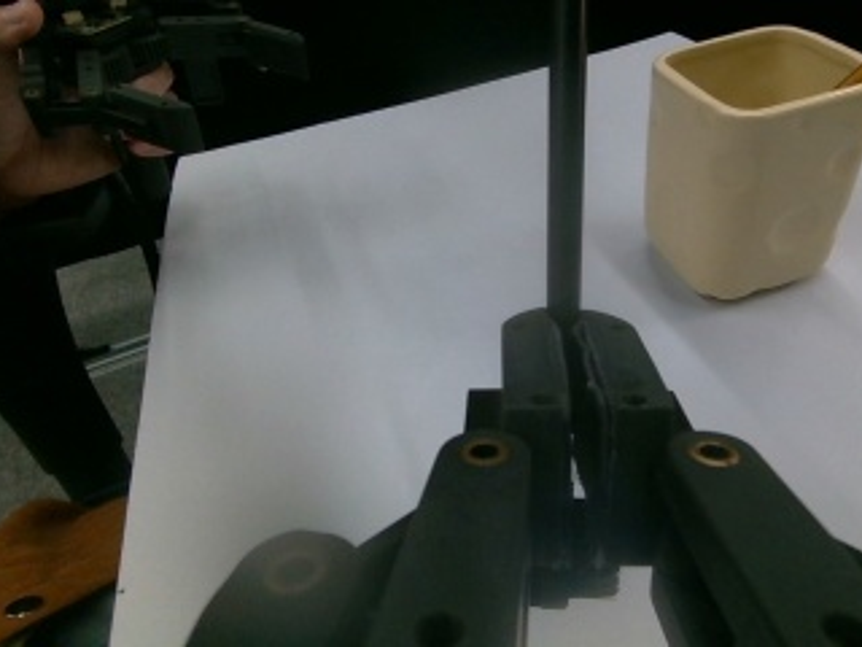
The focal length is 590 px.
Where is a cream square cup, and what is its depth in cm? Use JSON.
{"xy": [760, 136], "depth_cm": 24.1}
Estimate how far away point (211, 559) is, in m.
0.245
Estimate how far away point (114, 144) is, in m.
0.344
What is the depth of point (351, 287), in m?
0.363
